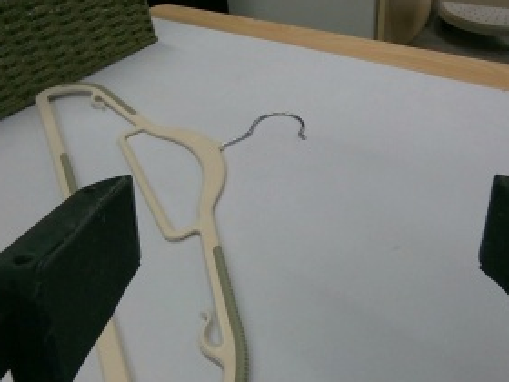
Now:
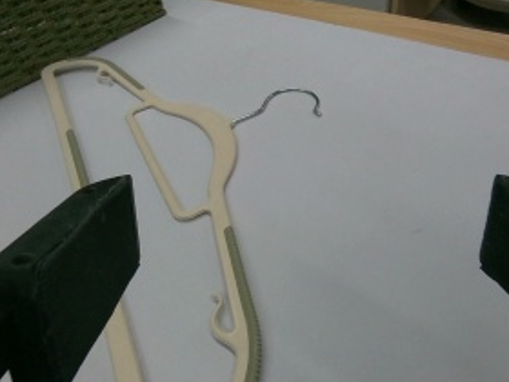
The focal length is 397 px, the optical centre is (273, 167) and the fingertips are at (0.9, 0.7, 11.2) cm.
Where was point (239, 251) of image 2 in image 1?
[227, 269]
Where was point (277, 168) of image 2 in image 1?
[264, 189]
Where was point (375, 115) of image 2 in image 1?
[357, 138]
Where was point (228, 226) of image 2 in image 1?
[216, 245]
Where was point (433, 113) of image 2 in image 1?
[411, 136]
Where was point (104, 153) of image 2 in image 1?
[97, 176]
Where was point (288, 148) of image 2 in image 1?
[274, 169]
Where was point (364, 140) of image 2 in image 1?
[347, 162]
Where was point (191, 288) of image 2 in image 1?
[181, 306]
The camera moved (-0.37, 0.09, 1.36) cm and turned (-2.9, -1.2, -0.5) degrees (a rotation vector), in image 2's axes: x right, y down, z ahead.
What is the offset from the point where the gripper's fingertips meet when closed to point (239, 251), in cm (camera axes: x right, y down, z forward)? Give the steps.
In image 1: (227, 269)
Lens distortion: small
Without the rotation = (227, 269) rotated by (2.9, 1.2, 0.5) degrees = (235, 247)
Parallax in x = 235 - 239 = -4 px, too small to triangulate
Estimated depth: about 23.8 cm
Right of the camera = (x - centre x) * depth / focal length = (239 - 273) * 23.8 / 397 = -2.0 cm
Down from the camera = (y - centre y) * depth / focal length = (251 - 167) * 23.8 / 397 = 5.0 cm
From the fingertips = (right, down, depth) - fingertips = (-2.0, 5.0, 23.8) - (0.9, 0.7, 11.2) = (-2.9, 4.3, 12.6) cm
Would the fingertips close on that exact spot? no
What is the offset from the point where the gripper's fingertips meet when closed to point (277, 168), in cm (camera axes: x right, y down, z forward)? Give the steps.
In image 1: (264, 189)
Lens distortion: small
Without the rotation = (264, 189) rotated by (2.9, 1.2, 0.5) degrees = (272, 169)
Parallax in x = 272 - 277 = -5 px, too small to triangulate
Estimated depth: about 28.8 cm
Right of the camera = (x - centre x) * depth / focal length = (277 - 273) * 28.8 / 397 = 0.3 cm
Down from the camera = (y - centre y) * depth / focal length = (168 - 167) * 28.8 / 397 = 0.1 cm
From the fingertips = (right, down, depth) - fingertips = (0.3, 0.1, 28.8) - (0.9, 0.7, 11.2) = (-0.6, -0.6, 17.6) cm
Would the fingertips close on that exact spot? no
